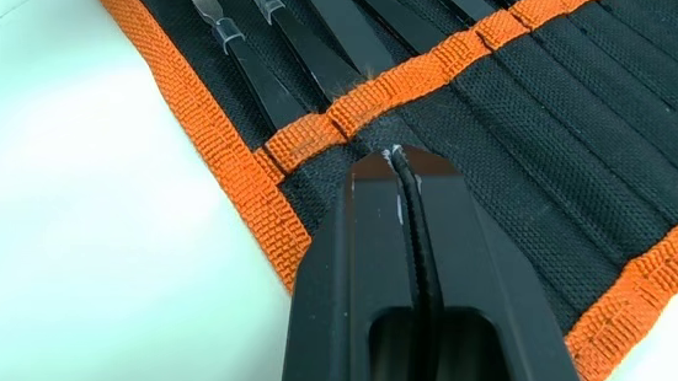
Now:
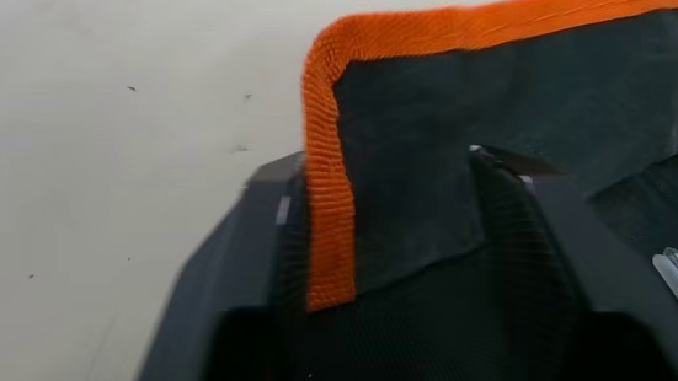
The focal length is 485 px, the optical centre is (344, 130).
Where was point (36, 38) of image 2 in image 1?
out of view
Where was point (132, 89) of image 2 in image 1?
out of view
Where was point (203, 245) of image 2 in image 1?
on the gripper
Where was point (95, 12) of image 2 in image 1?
out of view
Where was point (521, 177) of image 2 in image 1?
on the gripper
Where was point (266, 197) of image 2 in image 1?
on the gripper
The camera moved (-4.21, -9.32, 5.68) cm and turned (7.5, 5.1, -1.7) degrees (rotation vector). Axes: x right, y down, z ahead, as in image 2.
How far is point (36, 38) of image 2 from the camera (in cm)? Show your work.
Match in image 1: out of view, so can't triangulate
Estimated depth ≈ 12.9 cm
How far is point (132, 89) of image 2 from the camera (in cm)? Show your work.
Match in image 1: out of view, so can't triangulate
Estimated depth ≈ 12.3 cm
